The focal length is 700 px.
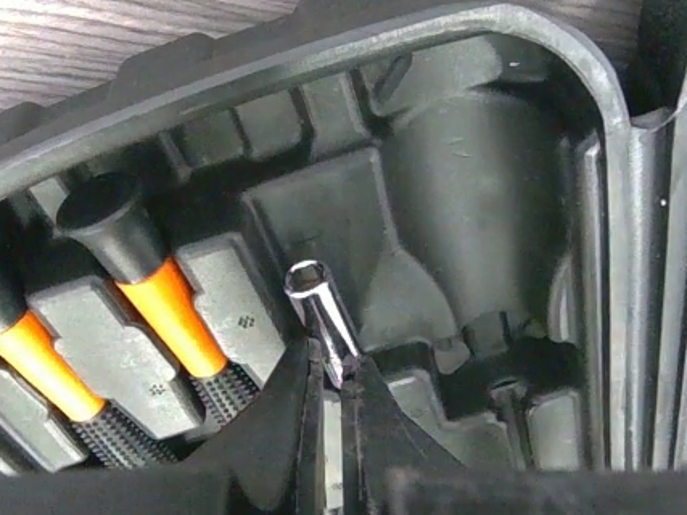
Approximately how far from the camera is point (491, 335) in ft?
0.585

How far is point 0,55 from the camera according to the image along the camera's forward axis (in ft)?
0.406

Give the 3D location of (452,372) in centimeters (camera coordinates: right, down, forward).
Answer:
(2.9, 3.1, 18.4)

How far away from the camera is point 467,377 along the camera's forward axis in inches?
7.24

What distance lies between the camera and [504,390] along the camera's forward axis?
0.182 meters

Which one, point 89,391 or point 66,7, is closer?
point 66,7

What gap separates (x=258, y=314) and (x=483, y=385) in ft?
0.236

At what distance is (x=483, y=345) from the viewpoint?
18.1cm

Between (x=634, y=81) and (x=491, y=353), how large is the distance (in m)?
0.084

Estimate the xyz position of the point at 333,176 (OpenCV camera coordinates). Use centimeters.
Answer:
(-0.2, -1.6, 13.5)

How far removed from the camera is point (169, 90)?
9.9 cm

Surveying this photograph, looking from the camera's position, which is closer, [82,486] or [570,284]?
[82,486]

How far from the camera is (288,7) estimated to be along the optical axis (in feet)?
0.412

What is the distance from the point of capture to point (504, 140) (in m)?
0.137

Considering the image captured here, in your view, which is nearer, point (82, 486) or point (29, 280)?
point (82, 486)

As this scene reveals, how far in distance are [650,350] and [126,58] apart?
4.97 inches

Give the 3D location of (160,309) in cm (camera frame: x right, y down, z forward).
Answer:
(-3.5, 1.0, 13.5)

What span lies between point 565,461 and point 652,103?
11.7 centimetres

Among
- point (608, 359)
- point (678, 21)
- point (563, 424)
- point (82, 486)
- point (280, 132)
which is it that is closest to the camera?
point (82, 486)

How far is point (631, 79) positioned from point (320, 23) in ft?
0.193

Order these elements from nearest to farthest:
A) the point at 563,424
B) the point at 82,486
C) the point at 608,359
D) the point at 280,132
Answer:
the point at 82,486
the point at 280,132
the point at 608,359
the point at 563,424

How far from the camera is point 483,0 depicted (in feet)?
0.317

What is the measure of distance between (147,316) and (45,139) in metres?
0.045
